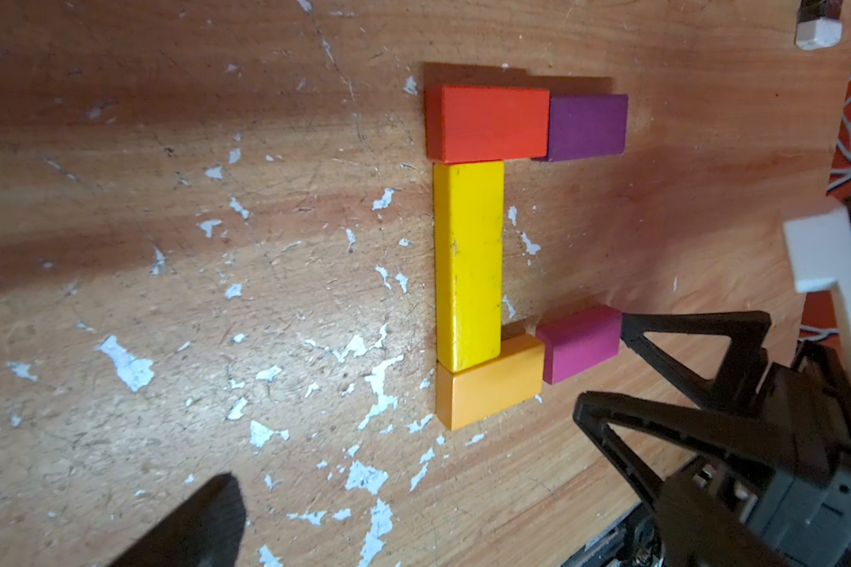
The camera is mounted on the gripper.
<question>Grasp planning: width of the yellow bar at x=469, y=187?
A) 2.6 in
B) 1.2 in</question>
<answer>B) 1.2 in</answer>
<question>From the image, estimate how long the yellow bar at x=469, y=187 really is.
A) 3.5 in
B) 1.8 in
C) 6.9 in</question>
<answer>A) 3.5 in</answer>
